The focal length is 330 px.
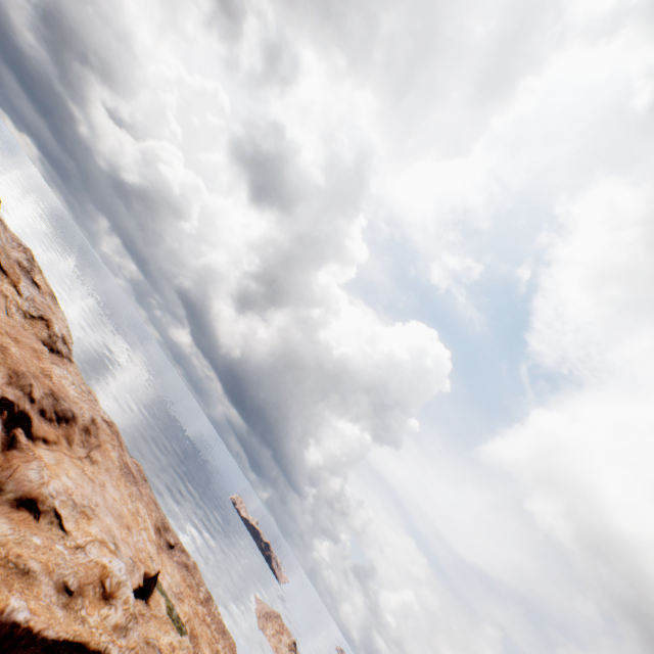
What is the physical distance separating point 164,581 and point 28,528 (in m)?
22.2

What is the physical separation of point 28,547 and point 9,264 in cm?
2481

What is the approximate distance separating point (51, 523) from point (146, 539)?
43.7 ft

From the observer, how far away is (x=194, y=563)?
43.3 metres

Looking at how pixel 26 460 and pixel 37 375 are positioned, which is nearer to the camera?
pixel 26 460

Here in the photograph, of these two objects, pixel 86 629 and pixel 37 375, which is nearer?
pixel 86 629

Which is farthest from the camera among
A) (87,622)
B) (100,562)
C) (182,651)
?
(182,651)

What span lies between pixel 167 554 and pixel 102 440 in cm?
1779

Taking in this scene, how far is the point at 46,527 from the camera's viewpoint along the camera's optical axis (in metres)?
20.2

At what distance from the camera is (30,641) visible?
48.3ft

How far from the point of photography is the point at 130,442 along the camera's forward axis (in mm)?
76625

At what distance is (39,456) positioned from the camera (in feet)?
72.5

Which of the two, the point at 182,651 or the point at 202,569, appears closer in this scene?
the point at 182,651

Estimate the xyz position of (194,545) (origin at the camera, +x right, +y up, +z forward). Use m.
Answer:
(-30.83, -50.83, 76.19)

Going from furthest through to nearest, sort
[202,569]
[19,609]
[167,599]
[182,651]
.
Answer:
[202,569] → [167,599] → [182,651] → [19,609]

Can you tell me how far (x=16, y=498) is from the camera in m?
19.3

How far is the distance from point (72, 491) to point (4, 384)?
8.92m

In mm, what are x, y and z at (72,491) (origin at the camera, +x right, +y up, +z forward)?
(-18030, -11599, 23125)

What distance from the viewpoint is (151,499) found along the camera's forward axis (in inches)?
1574

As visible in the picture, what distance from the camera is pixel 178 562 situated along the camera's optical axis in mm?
39875

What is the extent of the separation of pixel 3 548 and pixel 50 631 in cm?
452

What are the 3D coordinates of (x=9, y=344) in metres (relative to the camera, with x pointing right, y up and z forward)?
(-20.88, -1.18, 21.52)

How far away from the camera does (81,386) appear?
34.0 meters
